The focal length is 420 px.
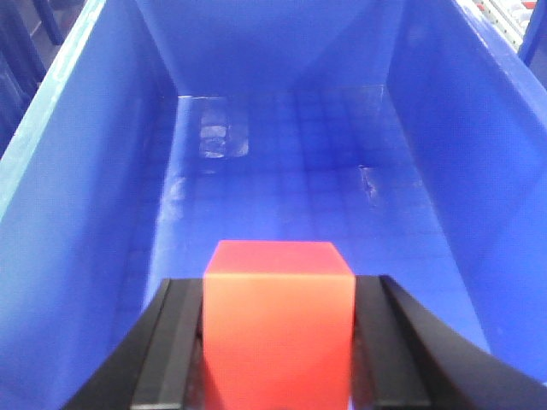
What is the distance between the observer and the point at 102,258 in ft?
1.14

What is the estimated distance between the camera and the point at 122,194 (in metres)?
0.40

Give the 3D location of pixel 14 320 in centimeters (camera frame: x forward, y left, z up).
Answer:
(23.1, 14.1, -7.1)

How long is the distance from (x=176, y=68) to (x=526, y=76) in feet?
1.29

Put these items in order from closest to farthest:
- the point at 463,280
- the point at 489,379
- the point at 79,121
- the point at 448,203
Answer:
the point at 489,379
the point at 79,121
the point at 463,280
the point at 448,203

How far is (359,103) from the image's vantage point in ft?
1.80

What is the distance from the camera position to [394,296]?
0.313 feet

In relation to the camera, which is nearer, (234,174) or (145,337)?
(145,337)

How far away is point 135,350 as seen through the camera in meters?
0.08

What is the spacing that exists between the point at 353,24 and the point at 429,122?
165 mm

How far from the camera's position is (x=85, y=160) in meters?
0.33

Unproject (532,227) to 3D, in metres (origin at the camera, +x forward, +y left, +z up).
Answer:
(0.281, -0.171, -0.025)

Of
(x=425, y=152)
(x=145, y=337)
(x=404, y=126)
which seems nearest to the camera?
(x=145, y=337)

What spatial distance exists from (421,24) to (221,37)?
22.9 centimetres

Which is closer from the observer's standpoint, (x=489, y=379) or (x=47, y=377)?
(x=489, y=379)

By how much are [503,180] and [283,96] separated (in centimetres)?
32.0

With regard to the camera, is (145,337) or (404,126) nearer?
(145,337)

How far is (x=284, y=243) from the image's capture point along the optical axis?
0.388ft

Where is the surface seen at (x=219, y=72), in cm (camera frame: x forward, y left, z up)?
(54.6, 7.0, 15.3)

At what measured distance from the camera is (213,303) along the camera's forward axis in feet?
0.30

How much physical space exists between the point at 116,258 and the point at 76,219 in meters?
0.08

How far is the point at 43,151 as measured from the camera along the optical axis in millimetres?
271

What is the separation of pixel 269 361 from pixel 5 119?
484 mm
